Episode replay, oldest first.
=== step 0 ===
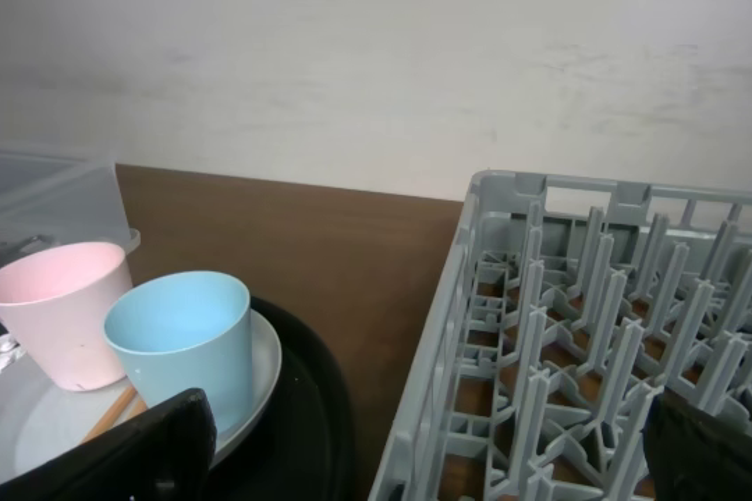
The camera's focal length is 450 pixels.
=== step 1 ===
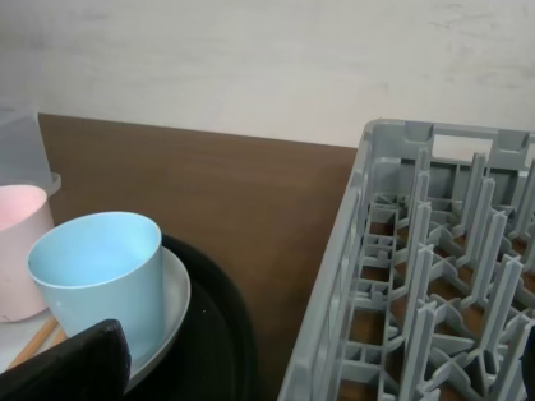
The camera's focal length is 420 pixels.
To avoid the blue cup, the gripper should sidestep right.
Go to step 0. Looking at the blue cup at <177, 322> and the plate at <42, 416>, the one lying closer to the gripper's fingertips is the blue cup.
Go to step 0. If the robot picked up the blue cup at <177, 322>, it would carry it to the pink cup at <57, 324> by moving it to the left in the frame.
